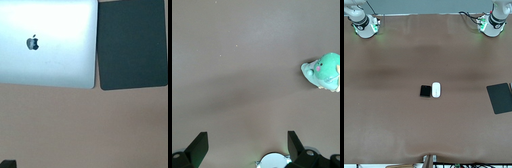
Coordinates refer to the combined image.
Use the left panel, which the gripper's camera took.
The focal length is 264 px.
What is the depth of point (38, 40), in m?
0.620
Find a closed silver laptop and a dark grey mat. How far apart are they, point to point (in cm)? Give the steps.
Closed silver laptop: pixel (32, 40), depth ≈ 62.1 cm
Dark grey mat: pixel (133, 42), depth ≈ 61.5 cm
Difference across the image ≈ 23.8 cm
Depth difference = 62.1 - 61.5 = 0.6 cm
Straight-line distance = √(difference across the image² + depth difference²) = √(23.8² + 0.6²) = 23.8 cm
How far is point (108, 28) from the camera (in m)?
0.613
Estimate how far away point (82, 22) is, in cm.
60.6
